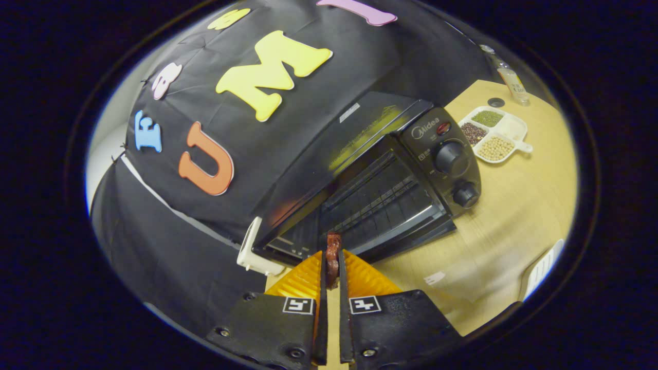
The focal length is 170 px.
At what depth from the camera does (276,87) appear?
42.6 cm

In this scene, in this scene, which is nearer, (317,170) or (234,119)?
(317,170)

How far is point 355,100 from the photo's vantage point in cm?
45.3

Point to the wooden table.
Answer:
(514, 226)

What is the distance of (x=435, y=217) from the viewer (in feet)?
0.672

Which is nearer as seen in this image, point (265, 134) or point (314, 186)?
point (314, 186)

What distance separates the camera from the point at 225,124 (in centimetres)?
48.0

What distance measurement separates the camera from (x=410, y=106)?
127 mm

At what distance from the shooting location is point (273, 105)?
46.3cm

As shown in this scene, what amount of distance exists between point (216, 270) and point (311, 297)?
37.81 inches

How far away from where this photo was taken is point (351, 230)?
12.29 inches

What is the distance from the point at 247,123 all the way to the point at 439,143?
587 millimetres

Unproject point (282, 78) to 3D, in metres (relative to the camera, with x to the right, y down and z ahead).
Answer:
(-0.167, -0.413, 0.408)

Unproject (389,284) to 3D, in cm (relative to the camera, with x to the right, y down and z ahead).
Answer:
(3.5, 6.8, 8.1)

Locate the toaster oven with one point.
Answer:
[380, 174]

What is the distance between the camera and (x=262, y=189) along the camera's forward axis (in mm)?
635

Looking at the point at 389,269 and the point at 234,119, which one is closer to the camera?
the point at 389,269

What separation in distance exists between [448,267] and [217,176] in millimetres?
820

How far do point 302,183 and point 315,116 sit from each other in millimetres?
361
